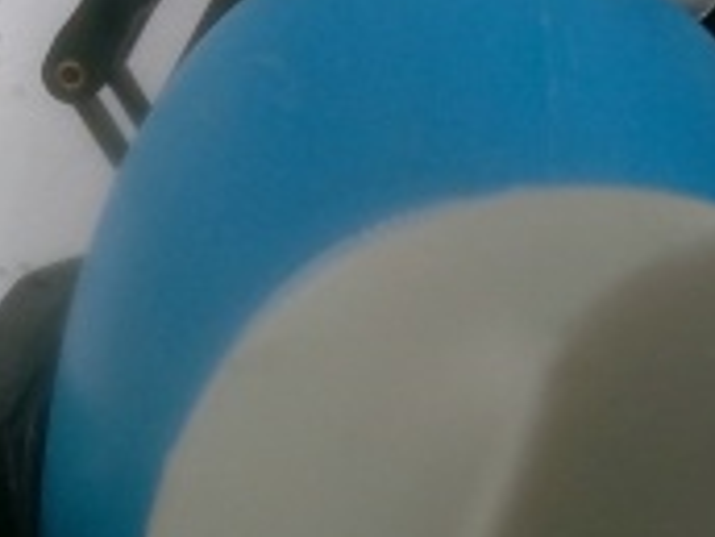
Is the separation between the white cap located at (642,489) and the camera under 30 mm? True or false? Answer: false
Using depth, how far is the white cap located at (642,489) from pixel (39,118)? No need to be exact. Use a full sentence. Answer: From the white cap located at (642,489) to pixel (39,118) it is 303 mm.
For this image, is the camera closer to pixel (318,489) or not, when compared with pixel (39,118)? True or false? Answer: true
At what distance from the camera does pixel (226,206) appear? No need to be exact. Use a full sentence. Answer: The camera's distance to pixel (226,206) comes out to 76 mm.
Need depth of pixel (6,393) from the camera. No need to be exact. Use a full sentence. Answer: The estimated depth of pixel (6,393) from the camera is 84 mm.
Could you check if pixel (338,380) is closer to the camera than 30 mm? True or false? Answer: false
